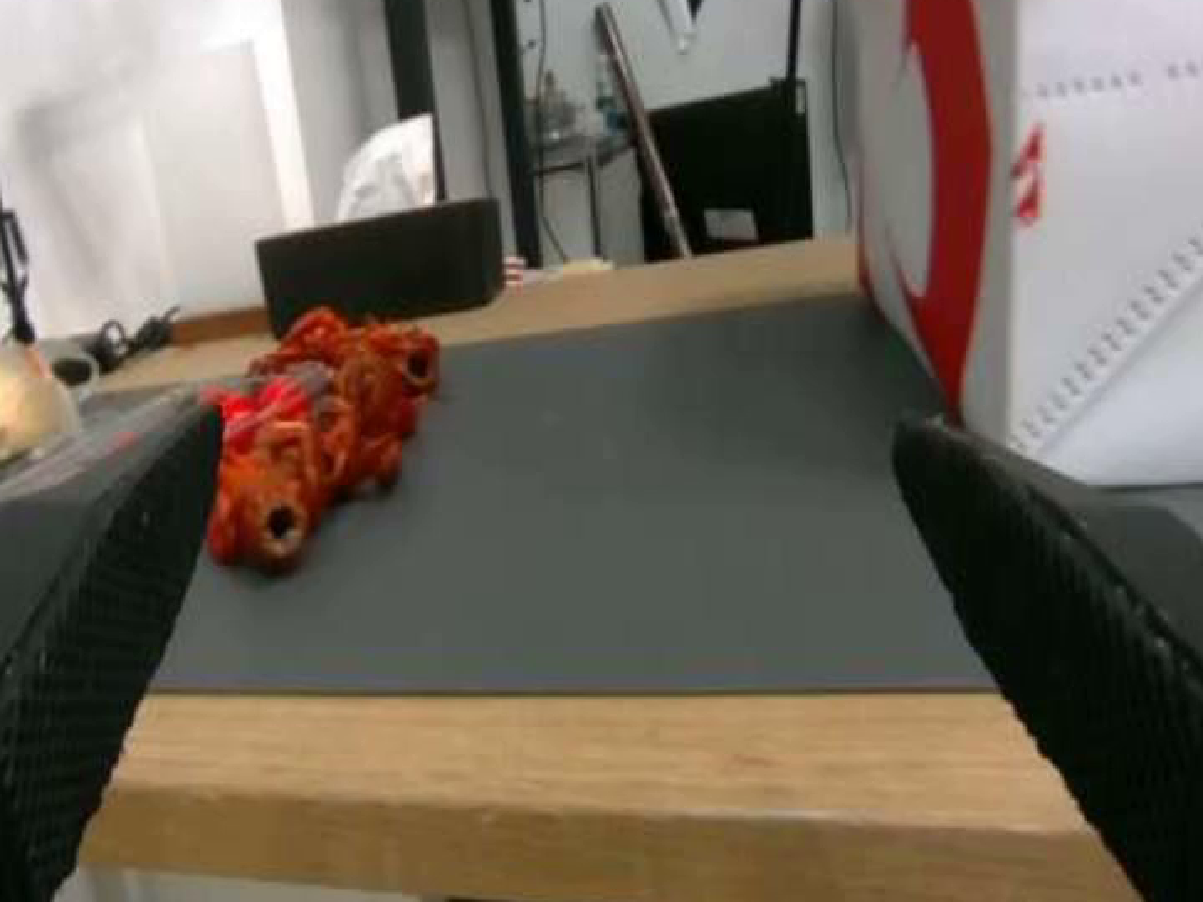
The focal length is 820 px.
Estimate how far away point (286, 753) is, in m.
0.217
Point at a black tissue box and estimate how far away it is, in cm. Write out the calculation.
Pixel: (429, 259)
Edge pixels: (265, 287), (500, 248)
Span in pixels = sqrt((500 - 265)^2 + (287 - 248)^2) = 238 px
Actual span ≈ 23.9 cm
Depth = focal length * actual span / span in pixels = 820 * 23.9 / 238 = 82.3 cm
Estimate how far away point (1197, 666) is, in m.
0.070
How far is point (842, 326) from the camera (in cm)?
47.3
